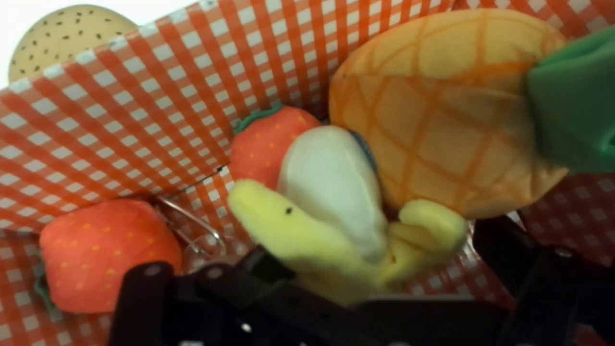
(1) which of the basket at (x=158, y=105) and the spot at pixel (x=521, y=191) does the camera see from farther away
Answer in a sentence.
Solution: When the basket at (x=158, y=105) and the spot at pixel (x=521, y=191) are compared by camera distance, the farther is the basket at (x=158, y=105).
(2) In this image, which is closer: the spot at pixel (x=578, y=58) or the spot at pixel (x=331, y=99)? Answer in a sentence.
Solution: Looking at the spot at pixel (x=578, y=58) and the spot at pixel (x=331, y=99), what sits nearer the lens is the spot at pixel (x=578, y=58).
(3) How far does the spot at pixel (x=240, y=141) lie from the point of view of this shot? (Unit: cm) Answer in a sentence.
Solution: The estimated depth of the spot at pixel (x=240, y=141) from the camera is 15.6 cm.
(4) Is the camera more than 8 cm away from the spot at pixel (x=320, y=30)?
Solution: yes
